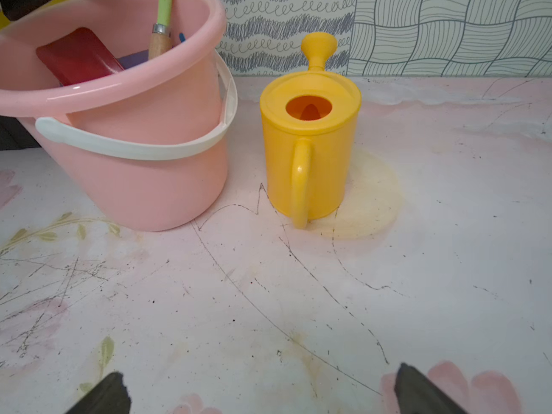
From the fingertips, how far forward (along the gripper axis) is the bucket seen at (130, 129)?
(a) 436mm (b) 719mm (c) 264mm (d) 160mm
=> (d) 160mm
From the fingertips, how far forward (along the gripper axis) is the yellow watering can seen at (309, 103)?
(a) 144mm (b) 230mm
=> (b) 230mm
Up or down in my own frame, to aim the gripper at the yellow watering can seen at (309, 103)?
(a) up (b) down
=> (a) up
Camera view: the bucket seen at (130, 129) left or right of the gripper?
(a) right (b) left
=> (b) left
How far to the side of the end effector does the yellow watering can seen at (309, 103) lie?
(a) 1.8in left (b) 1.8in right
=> (b) 1.8in right
